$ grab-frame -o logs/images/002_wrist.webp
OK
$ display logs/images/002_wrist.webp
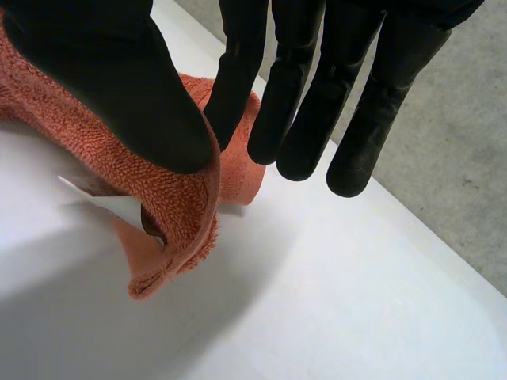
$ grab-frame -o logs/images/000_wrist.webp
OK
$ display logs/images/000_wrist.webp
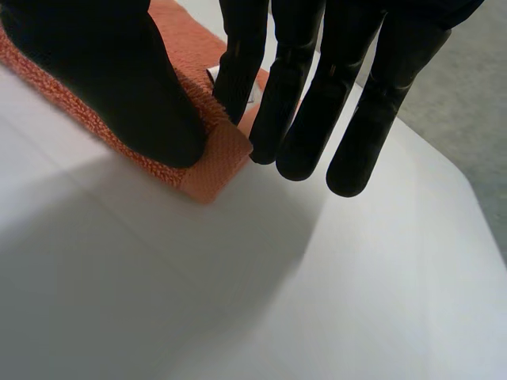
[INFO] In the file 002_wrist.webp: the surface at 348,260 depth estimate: 34.4 centimeters
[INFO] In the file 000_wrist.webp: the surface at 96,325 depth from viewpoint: 10.9 centimeters
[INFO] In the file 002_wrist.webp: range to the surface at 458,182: 56.5 centimeters
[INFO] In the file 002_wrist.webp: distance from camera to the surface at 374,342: 28.2 centimeters
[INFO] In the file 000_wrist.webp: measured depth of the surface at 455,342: 21.0 centimeters
